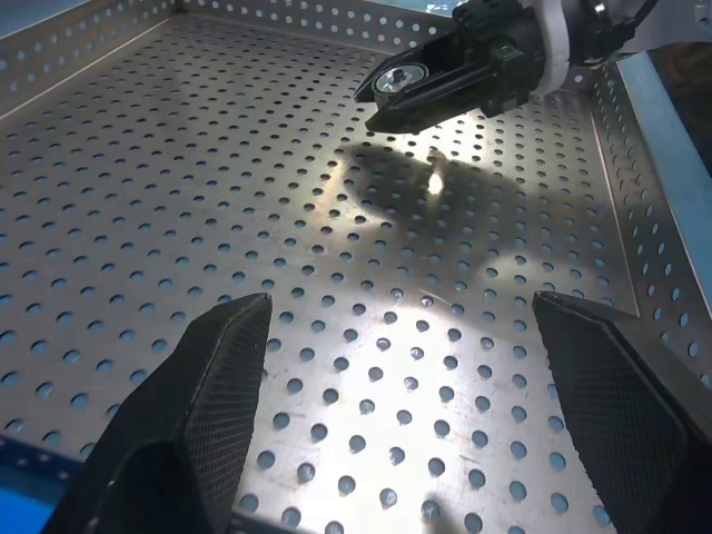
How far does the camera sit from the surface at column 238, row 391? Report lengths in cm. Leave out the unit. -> 8.0
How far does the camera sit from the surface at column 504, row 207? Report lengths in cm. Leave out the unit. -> 26.4
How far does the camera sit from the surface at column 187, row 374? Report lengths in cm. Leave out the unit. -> 6.8
